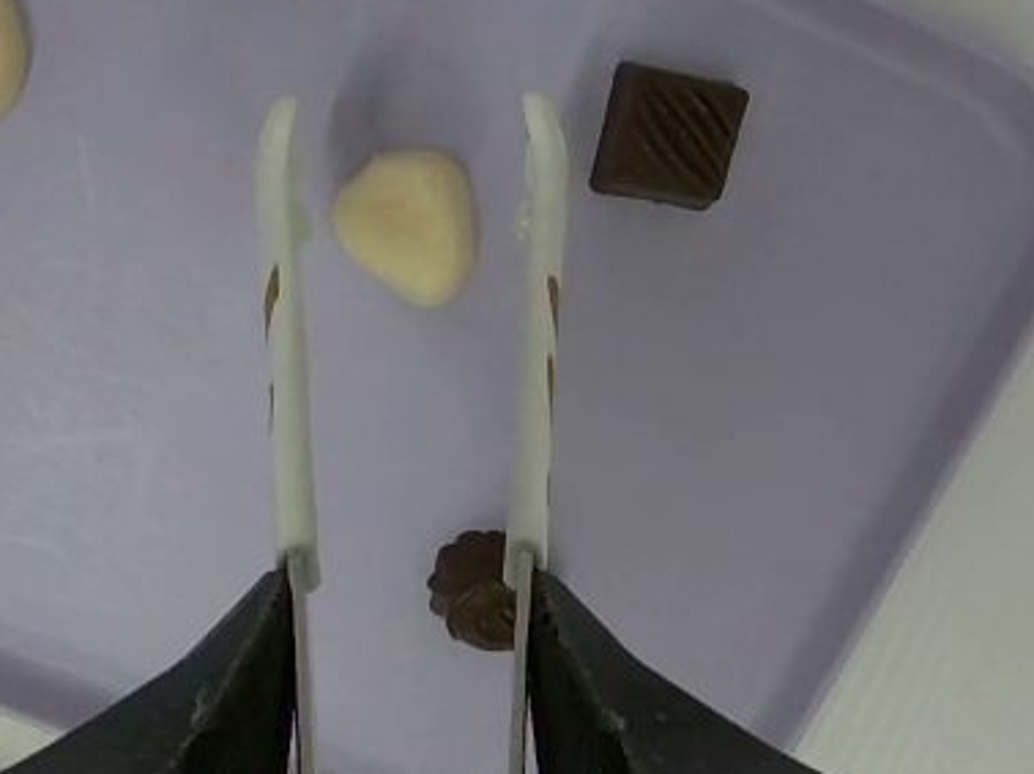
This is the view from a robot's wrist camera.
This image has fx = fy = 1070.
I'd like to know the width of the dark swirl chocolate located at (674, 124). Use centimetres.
2.6 cm
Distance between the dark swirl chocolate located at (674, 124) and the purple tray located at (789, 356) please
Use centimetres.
6.1 cm
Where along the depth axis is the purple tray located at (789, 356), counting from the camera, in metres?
0.241 m
